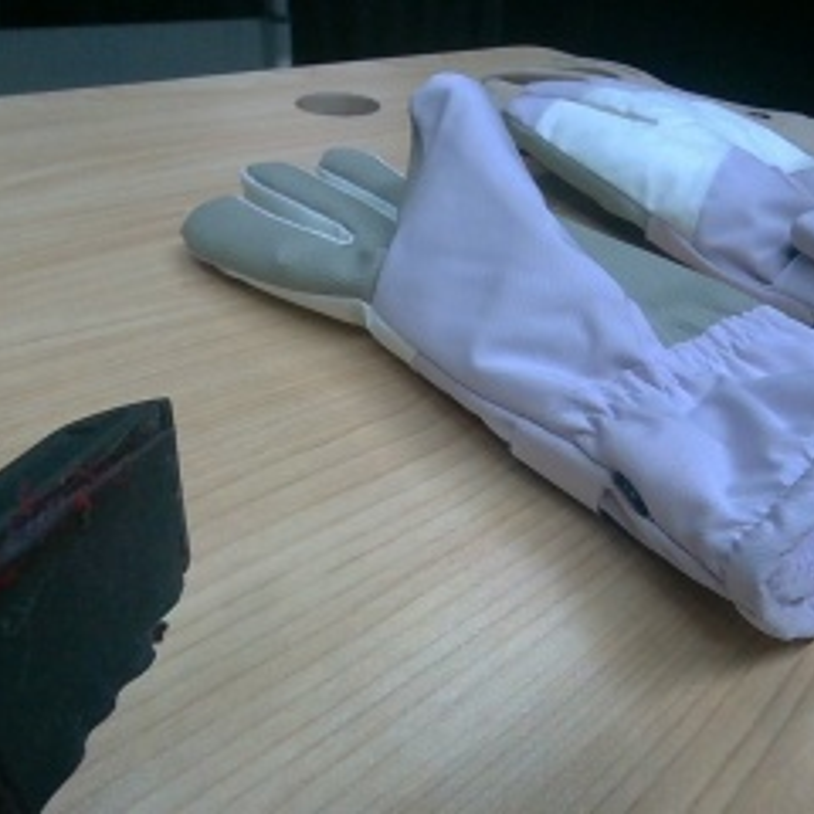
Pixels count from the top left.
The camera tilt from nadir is 53°.
